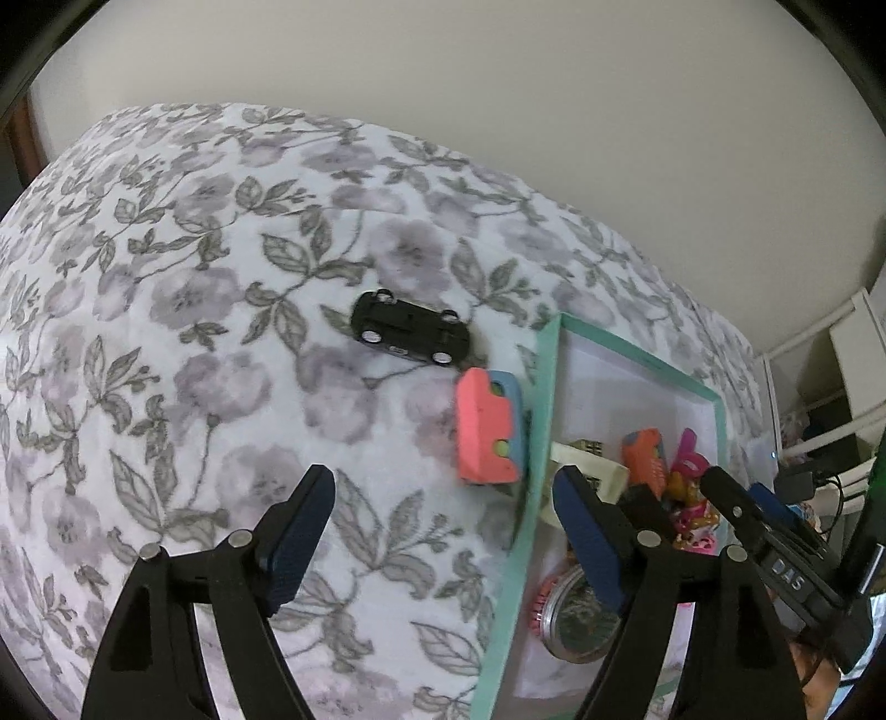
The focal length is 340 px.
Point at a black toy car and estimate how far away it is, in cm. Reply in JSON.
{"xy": [389, 323], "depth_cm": 19.5}
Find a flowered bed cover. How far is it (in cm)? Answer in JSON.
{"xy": [186, 266], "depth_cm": 19.3}
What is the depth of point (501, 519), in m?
0.20
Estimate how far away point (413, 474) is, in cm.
19.2
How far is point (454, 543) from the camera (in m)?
0.18
